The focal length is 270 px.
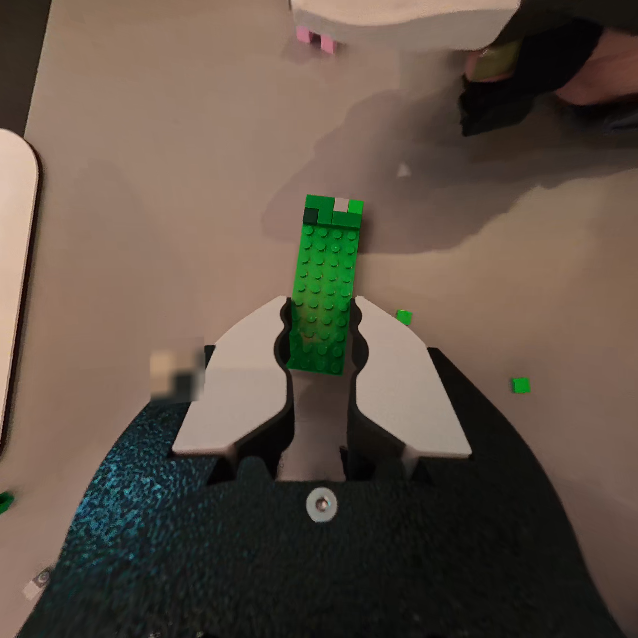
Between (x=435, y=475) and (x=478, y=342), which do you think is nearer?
(x=435, y=475)

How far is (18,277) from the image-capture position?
0.554 feet

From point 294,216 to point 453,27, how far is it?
0.355 feet

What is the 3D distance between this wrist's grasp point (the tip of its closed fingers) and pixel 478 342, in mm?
97

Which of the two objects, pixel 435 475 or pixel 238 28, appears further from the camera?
pixel 238 28

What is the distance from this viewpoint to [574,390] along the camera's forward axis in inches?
6.04

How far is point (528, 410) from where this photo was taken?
0.155m

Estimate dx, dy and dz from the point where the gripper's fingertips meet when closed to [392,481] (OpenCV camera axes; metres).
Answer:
(0.015, 0.043, -0.087)

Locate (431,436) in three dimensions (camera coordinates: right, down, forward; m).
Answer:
(0.028, 0.029, 0.066)

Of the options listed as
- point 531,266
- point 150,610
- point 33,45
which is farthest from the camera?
point 33,45

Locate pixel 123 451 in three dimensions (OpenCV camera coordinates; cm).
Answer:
(-4.5, 3.1, 6.2)

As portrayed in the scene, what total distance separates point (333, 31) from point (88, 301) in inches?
7.57

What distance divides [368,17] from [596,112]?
0.176 m

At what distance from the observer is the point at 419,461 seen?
0.062 meters

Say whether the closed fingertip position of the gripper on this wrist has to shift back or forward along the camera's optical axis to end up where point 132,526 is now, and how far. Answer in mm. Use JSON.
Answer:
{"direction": "back", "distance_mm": 94}

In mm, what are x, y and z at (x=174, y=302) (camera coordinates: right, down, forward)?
(-90, -11, 168)

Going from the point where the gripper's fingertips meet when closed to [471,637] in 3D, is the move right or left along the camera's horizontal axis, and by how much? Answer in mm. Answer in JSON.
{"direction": "right", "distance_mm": 21}

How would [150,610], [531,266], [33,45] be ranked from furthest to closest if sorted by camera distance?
[33,45] → [531,266] → [150,610]

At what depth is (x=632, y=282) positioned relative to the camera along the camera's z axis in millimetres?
153

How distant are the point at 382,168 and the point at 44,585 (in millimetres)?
326

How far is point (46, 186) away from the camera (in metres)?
0.174

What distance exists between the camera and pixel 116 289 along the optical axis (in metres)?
0.170

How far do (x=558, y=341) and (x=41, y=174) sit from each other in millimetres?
337

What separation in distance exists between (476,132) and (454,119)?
6.0 cm

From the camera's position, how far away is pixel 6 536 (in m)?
0.170

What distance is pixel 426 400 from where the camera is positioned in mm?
75
